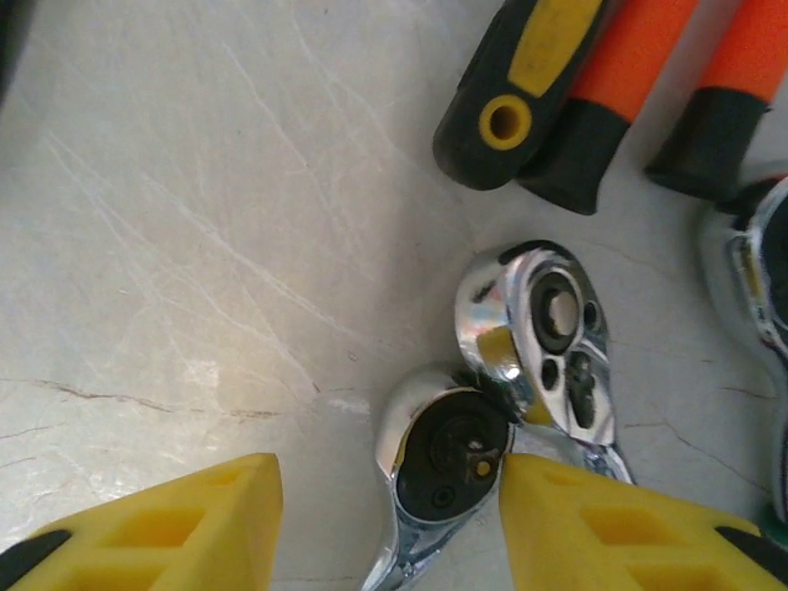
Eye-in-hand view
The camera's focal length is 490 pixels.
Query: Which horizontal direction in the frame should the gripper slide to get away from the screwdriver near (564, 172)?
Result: Left.
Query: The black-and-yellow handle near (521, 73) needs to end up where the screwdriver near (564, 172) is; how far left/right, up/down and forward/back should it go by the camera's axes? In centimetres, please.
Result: Right: 0.9 cm, then down: 1.4 cm, then forward: 0.7 cm.
